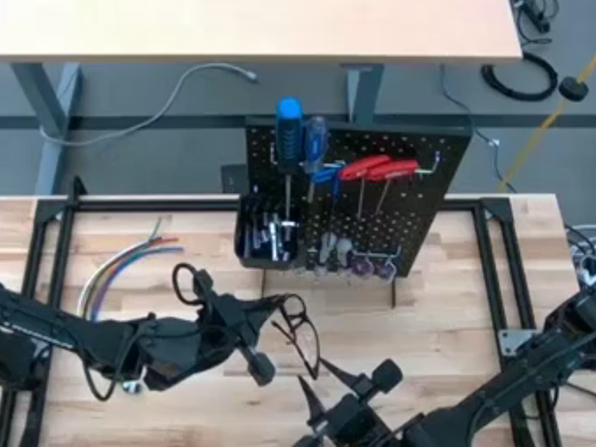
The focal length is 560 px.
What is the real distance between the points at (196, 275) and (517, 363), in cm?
42.7
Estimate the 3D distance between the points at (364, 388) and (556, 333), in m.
0.251
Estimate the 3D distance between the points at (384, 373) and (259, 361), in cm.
17.1
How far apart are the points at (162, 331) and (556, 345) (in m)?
0.453
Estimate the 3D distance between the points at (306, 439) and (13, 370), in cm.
47.8
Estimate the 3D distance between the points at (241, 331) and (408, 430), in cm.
24.9
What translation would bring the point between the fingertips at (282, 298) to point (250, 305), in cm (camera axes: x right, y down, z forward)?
-4.6, 0.9, -2.5
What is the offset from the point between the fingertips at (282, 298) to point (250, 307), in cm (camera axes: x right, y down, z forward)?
-4.6, 1.2, -2.7
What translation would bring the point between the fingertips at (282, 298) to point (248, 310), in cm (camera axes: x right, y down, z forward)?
-4.8, 1.7, -2.3
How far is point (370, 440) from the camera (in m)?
0.739
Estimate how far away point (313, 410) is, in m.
0.779
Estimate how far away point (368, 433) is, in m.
0.741
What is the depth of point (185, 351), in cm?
66.6
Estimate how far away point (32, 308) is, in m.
0.692
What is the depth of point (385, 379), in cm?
75.8
